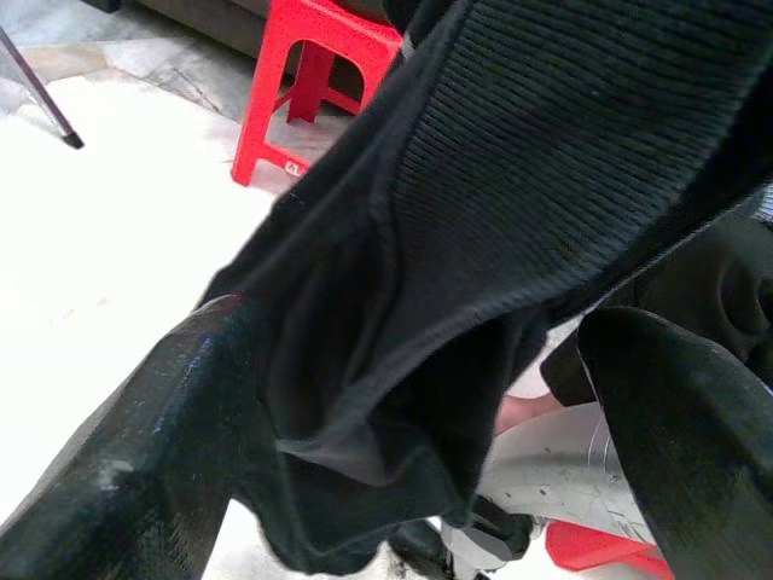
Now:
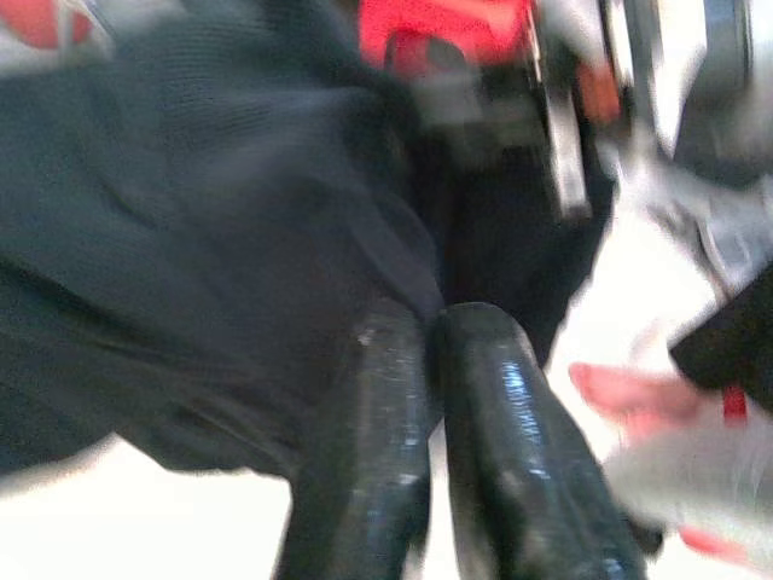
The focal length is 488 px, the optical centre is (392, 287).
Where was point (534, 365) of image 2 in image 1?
on the gripper
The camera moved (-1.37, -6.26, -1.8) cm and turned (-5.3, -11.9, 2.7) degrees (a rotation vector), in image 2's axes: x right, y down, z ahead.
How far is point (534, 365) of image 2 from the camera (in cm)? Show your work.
Match in image 1: it moves with the camera, so can't triangulate
Estimated depth ~ 7.0 cm
